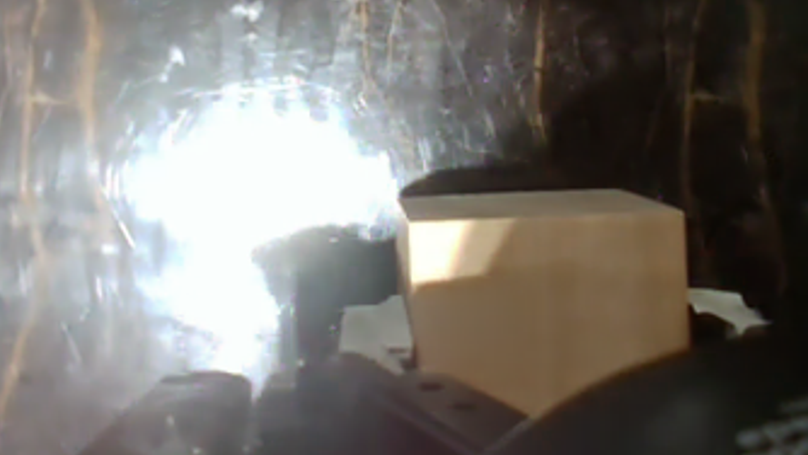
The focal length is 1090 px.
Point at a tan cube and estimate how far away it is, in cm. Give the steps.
Pixel: (547, 281)
Edges: (409, 308), (685, 297)
Size in pixels = sqrt((685 - 409)^2 + (308 - 297)^2) = 276 px
True size ≈ 4.5 cm
Depth = focal length * true size / size in pixels = 1090 * 4.5 / 276 = 17.8 cm
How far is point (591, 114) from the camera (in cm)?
24.2
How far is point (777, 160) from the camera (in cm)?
24.1
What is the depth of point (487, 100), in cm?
24.3
